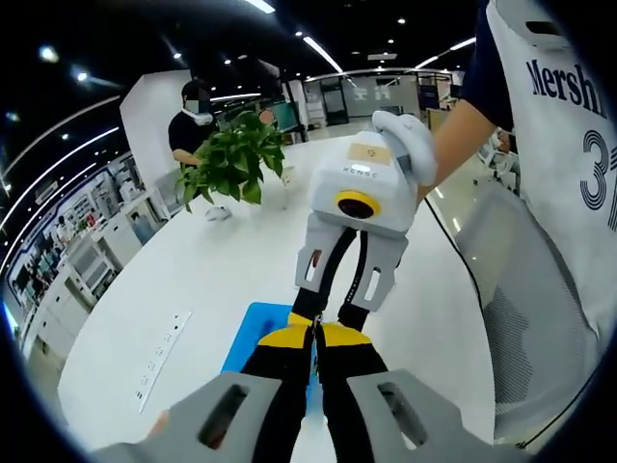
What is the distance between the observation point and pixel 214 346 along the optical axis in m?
0.300

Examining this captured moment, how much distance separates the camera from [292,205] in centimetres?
67.8

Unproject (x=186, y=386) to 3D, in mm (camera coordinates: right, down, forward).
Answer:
(-221, 268, 229)

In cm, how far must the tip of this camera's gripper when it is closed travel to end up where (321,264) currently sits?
5.8

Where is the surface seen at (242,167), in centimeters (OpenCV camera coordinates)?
(-17.8, -16.7, 48.0)

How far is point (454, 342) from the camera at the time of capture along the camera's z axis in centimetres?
21.7

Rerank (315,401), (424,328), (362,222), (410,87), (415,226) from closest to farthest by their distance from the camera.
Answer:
(362,222) < (315,401) < (424,328) < (415,226) < (410,87)

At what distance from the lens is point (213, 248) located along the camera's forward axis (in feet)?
1.874

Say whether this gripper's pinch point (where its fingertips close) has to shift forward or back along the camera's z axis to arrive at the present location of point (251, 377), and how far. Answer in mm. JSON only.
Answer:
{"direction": "back", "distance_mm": 61}

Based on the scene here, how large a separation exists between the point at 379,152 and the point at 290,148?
161.7 centimetres

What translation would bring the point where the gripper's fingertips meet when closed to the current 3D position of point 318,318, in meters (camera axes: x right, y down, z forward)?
(0.002, 0.013, 0.044)

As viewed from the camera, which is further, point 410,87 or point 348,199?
point 410,87

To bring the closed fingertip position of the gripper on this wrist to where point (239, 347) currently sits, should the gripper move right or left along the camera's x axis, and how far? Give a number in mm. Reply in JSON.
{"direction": "left", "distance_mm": 112}

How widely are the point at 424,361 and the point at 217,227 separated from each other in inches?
28.26

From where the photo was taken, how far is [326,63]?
14.086ft

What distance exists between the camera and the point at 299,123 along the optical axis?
166.2cm

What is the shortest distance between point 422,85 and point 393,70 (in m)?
0.959

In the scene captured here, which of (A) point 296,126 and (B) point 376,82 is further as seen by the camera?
(B) point 376,82

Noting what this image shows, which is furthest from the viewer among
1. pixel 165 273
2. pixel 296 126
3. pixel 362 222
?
pixel 296 126

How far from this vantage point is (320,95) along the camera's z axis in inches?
213.17

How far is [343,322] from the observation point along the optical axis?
144mm

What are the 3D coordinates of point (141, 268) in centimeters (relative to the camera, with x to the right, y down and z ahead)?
(-66.1, 13.7, 57.4)

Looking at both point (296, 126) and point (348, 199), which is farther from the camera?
point (296, 126)

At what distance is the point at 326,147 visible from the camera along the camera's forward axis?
4.333ft

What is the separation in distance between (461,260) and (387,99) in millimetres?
6376

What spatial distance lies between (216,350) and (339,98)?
6.765 meters

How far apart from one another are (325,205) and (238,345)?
249mm
